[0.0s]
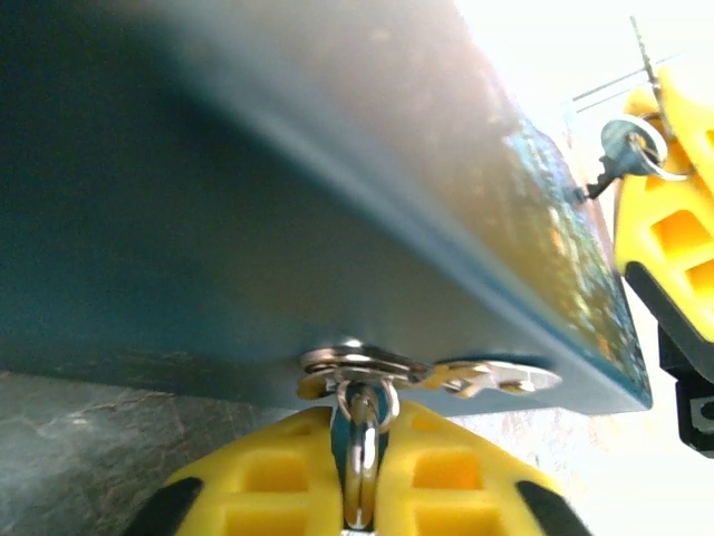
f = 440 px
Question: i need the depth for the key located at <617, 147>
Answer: 3.7 inches

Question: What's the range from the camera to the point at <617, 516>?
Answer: 14.5 inches

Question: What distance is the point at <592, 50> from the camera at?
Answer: 23.2 inches

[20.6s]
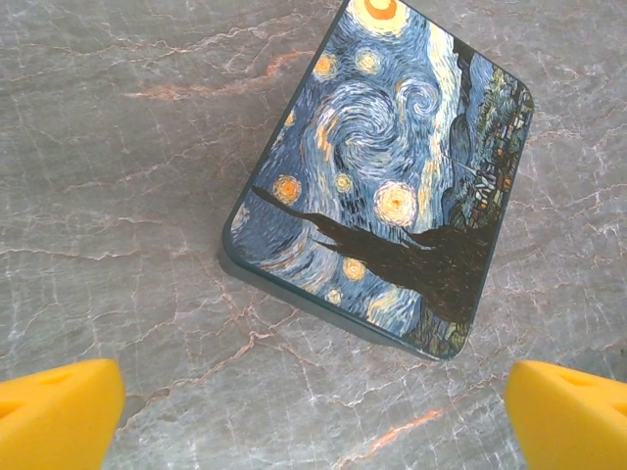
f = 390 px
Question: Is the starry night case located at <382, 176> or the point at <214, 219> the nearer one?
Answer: the starry night case located at <382, 176>

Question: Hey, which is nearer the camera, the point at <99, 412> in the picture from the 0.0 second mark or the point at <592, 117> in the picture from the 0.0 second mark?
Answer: the point at <99, 412> in the picture from the 0.0 second mark

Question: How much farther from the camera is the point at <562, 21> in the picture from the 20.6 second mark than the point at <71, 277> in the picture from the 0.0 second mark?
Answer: 12.6 inches

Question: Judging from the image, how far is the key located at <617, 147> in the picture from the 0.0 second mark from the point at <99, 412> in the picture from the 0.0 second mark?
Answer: 4.6 inches

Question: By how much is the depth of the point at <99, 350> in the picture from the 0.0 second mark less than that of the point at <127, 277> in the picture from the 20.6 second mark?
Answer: 6.1 inches

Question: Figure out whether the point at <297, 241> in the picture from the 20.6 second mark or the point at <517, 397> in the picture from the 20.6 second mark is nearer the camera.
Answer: the point at <517, 397> in the picture from the 20.6 second mark

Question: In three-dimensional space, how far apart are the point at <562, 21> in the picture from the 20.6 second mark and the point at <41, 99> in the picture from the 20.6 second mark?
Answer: 17.3 inches

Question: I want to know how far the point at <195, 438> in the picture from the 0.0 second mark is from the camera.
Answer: 3.5 inches

